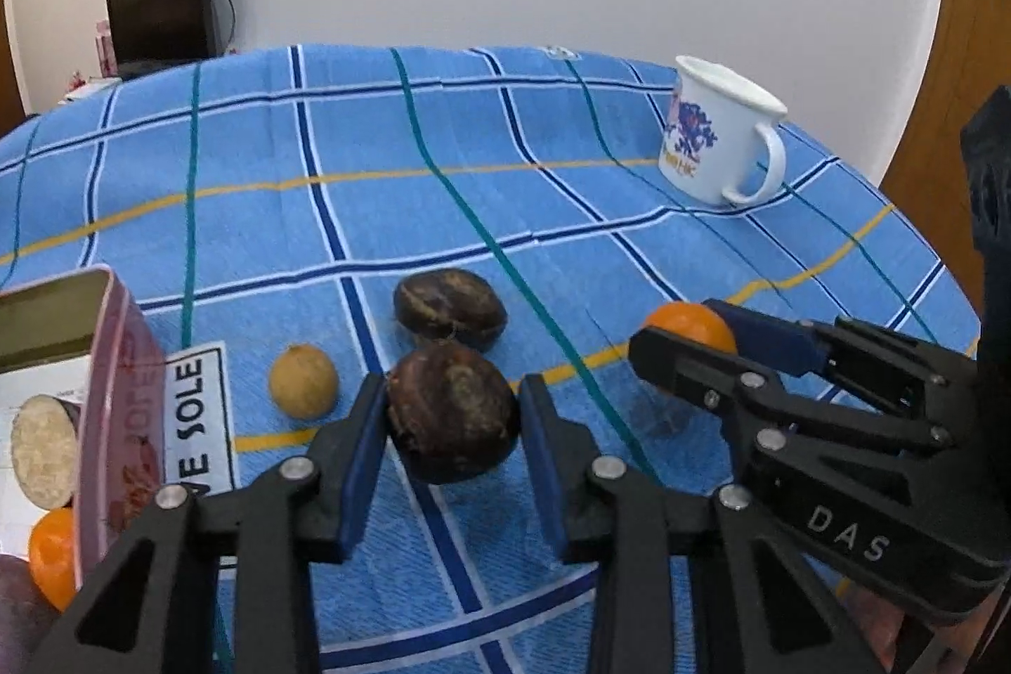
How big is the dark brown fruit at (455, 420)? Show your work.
Physical size ≈ 3.8 cm
Edges: (416, 347), (483, 473)
Size in the image = √((483 − 416)² + (473 − 347)²) = 143 px
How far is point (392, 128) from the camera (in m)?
0.281
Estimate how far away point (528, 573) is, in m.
0.107
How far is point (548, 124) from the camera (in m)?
0.315
